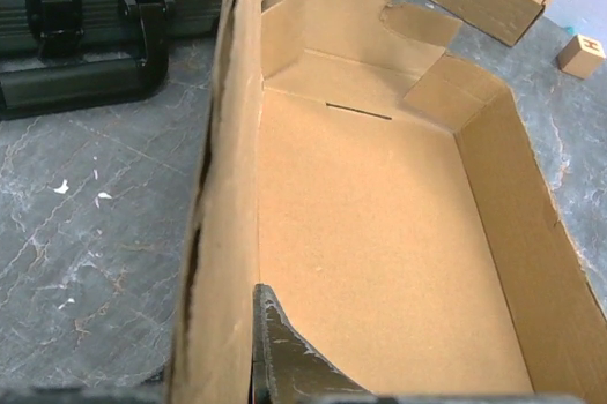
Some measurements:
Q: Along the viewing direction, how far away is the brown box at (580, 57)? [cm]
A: 52.6 cm from the camera.
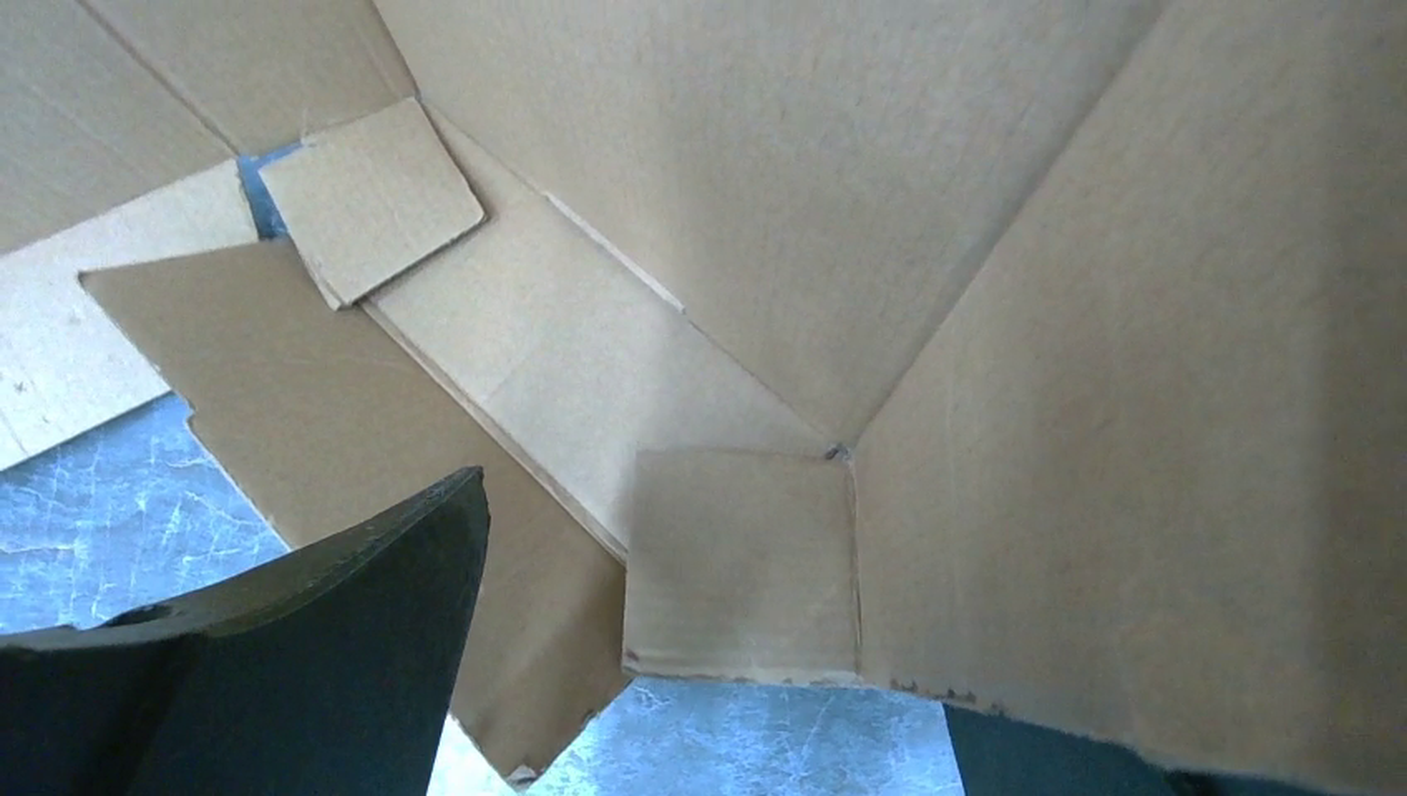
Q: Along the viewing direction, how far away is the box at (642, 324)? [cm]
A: 20.8 cm from the camera.
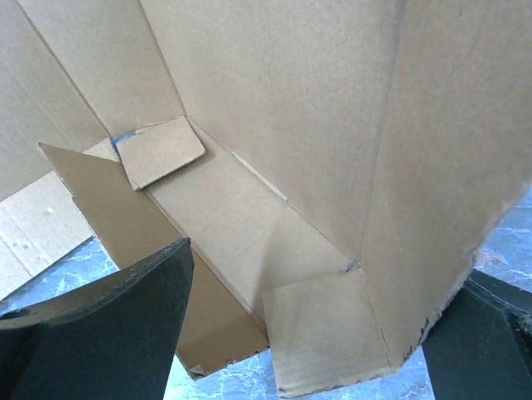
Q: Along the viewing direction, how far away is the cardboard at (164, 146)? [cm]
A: 25.6 cm from the camera.
